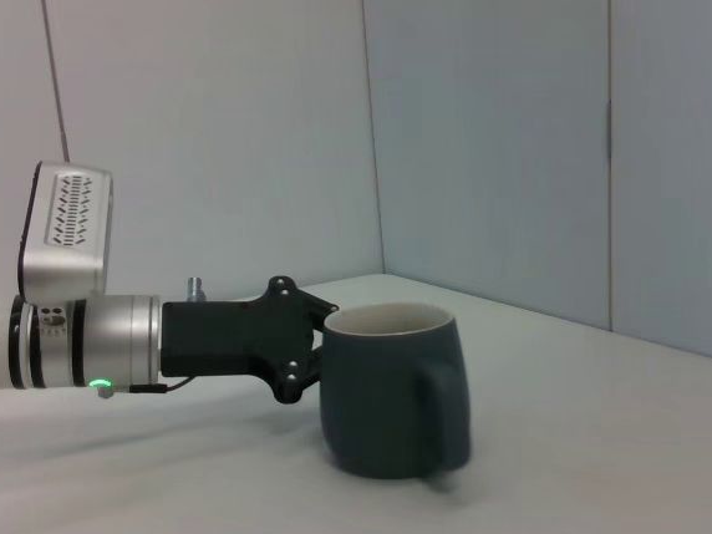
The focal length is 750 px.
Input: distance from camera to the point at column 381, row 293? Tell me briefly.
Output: Close to 0.907 m.
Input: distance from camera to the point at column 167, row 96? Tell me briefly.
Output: Close to 0.866 m.
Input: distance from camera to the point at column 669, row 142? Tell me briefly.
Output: Close to 0.597 m.
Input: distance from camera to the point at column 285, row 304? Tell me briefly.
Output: Close to 0.477 m.
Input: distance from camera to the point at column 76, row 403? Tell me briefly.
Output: Close to 0.599 m.
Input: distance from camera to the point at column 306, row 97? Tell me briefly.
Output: Close to 0.947 m.
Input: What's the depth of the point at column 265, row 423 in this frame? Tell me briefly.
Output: Its depth is about 0.529 m.
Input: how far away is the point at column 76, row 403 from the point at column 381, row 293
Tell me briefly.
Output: That's roughly 0.403 m.
